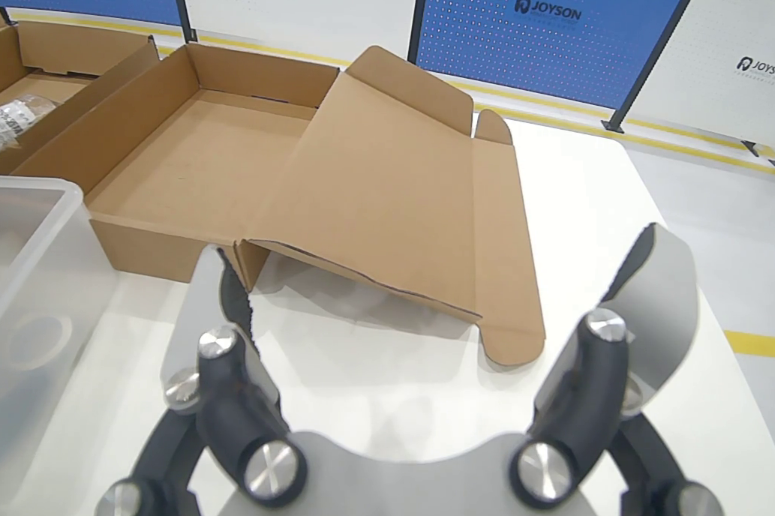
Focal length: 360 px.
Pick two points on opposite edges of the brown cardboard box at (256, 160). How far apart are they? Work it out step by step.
Real size ≈ 47.9 cm
Edge pixels: (82, 117), (526, 227)
Size in pixels = √((526 − 82)² + (227 − 117)²) = 457 px
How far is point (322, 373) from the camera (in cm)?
27.3
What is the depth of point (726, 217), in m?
1.833
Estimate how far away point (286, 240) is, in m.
0.272
